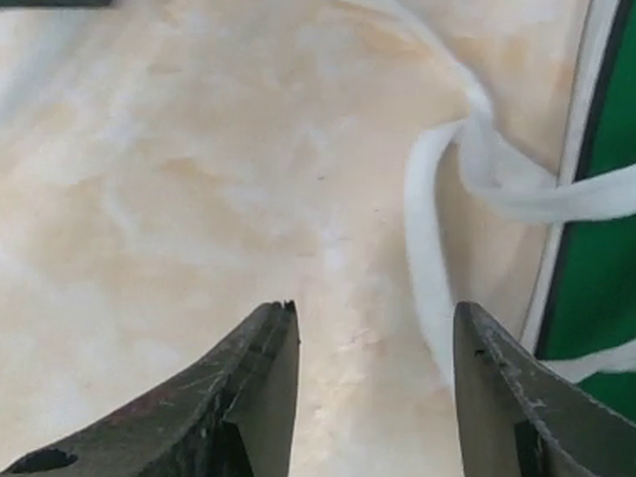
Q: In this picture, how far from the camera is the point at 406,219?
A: 20.9 centimeters from the camera.
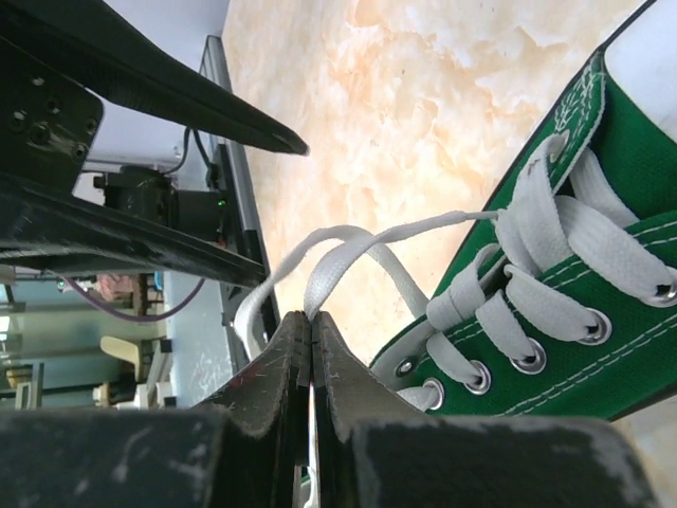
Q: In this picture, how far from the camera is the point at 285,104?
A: 41.8 centimeters from the camera.
